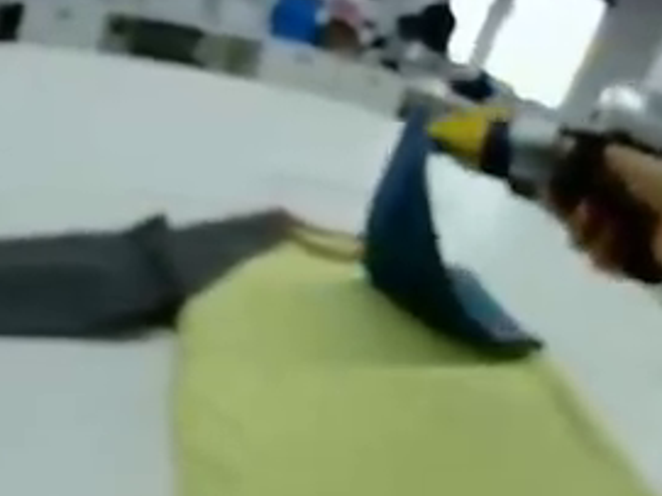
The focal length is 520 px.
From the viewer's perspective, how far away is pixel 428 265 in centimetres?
42.7

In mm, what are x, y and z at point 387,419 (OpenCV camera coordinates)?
(36, 111, 324)

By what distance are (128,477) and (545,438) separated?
306 mm

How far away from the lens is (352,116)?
117.8 centimetres

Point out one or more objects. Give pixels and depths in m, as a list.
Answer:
- yellow shirt (387,492): 0.269 m
- blue sleeve (411,235): 0.426 m

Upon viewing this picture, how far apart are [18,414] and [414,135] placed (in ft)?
1.098

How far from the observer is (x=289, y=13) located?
248.2 cm

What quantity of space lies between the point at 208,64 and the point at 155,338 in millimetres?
3307

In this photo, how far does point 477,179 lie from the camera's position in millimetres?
1074

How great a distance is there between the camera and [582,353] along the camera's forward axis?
528 millimetres

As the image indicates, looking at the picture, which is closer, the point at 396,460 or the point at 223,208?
the point at 396,460

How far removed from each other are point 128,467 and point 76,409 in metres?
0.047

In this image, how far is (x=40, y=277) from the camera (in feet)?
1.083

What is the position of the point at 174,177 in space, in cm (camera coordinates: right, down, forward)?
(-17.2, -8.2, 55.5)

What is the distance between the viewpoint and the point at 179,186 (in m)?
0.540

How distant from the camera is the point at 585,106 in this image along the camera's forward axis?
4266mm

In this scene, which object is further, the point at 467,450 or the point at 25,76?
the point at 25,76

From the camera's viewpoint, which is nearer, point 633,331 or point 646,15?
point 633,331
